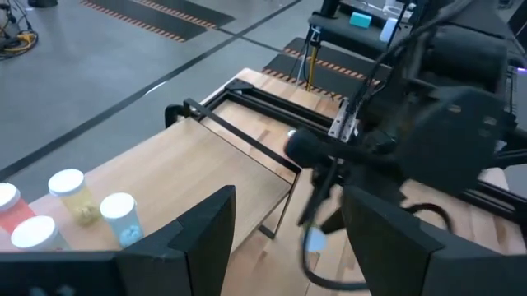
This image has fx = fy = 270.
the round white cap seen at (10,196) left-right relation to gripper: Left.
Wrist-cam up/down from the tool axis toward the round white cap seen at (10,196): Down.
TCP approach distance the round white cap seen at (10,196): 13.4 centimetres.
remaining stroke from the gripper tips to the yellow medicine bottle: 15.8 centimetres.
